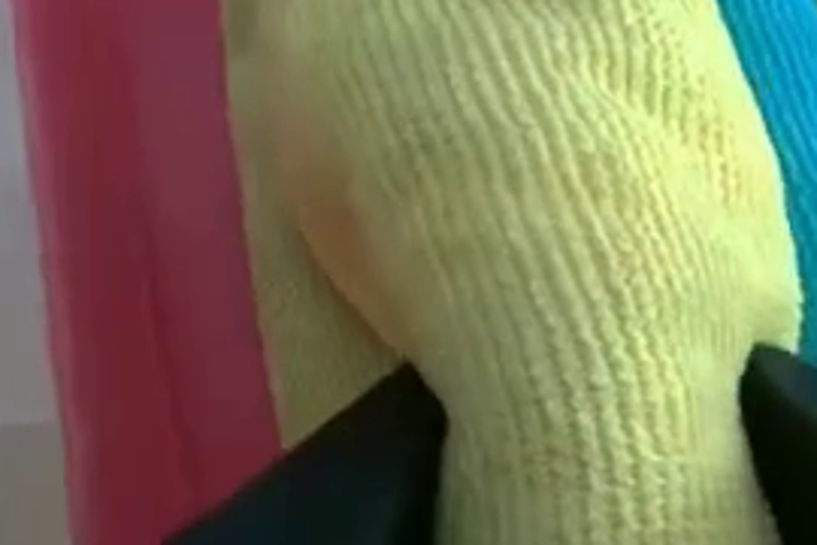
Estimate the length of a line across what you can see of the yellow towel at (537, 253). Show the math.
Real size ≈ 5.8 cm
Opposite edges: (258, 288), (781, 223)
Apparent size = √((781 - 258)² + (288 - 223)²) = 527 px
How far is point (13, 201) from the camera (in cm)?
15.6
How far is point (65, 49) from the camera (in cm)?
16.9
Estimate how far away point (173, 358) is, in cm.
15.2
